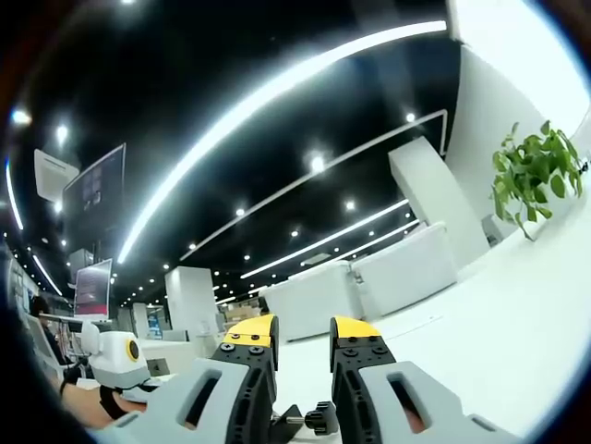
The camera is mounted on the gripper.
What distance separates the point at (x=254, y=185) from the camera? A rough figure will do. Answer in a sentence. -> By my estimate, the point at (x=254, y=185) is 3.0 m from the camera.
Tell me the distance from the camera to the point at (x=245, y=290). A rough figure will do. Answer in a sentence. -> The point at (x=245, y=290) sits 4.9 m from the camera.
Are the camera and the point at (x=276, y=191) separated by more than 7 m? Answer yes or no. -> no
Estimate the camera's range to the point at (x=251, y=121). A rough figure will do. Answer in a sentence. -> From where the picture was taken, the point at (x=251, y=121) is about 2.1 m away.
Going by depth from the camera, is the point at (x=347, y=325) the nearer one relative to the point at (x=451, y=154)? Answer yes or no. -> yes
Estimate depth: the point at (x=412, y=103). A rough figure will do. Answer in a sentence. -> The distance between the lens and the point at (x=412, y=103) is 2.2 m.
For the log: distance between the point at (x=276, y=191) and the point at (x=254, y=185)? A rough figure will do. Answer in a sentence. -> The Euclidean distance from the point at (x=276, y=191) to the point at (x=254, y=185) measures 0.4 m.
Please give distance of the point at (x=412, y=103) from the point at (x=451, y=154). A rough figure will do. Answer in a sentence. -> In the real scene, the point at (x=412, y=103) and the point at (x=451, y=154) are separated by 1.2 m, point to point.
